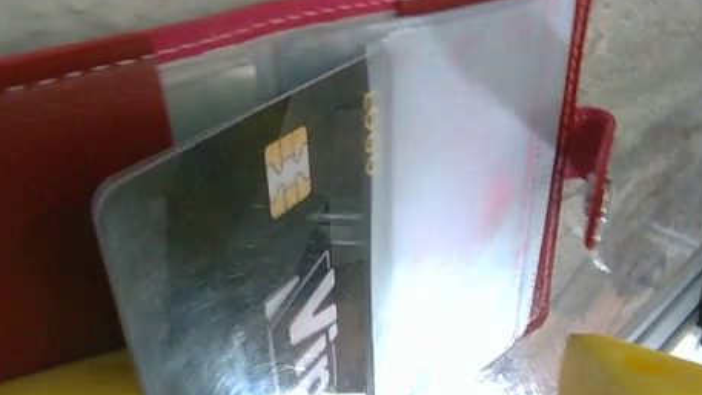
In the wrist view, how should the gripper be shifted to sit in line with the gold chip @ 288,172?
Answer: Left by 1 cm, then up by 3 cm.
